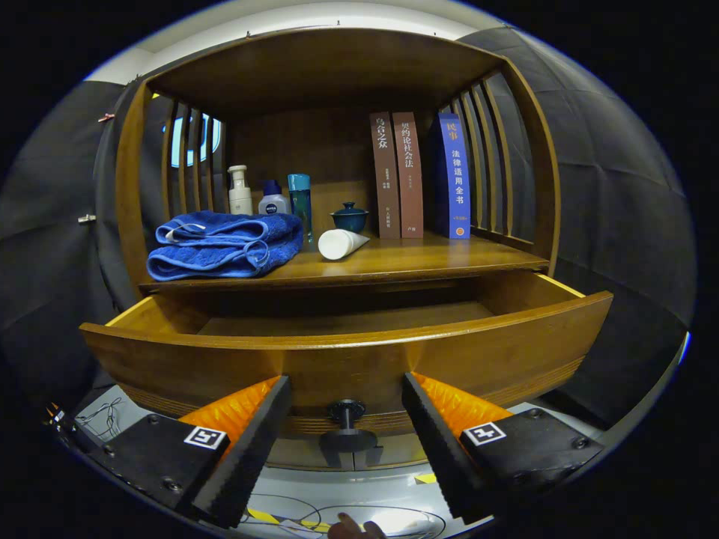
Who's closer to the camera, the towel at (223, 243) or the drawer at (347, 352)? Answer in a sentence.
Of the drawer at (347, 352) and the towel at (223, 243), the one nearer the lens is the drawer.
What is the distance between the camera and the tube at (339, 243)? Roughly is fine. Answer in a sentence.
The tube at (339, 243) sits 11 inches from the camera.
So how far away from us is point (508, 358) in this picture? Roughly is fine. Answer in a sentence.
From the look of it, point (508, 358) is 5 inches from the camera.
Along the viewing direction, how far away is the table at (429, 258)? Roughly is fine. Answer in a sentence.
The table at (429, 258) is at a depth of 11 inches.
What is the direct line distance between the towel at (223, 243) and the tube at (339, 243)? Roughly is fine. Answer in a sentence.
In the real scene, the towel at (223, 243) and the tube at (339, 243) are separated by 5 inches, point to point.
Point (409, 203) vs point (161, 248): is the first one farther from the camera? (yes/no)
Yes
